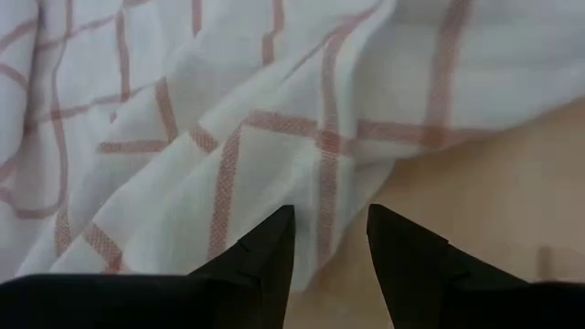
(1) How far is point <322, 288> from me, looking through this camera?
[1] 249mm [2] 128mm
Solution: 2
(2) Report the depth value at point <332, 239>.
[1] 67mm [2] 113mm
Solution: 2
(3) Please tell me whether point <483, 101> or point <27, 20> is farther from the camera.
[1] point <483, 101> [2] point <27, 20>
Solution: 2
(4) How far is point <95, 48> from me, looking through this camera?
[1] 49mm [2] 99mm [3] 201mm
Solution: 3
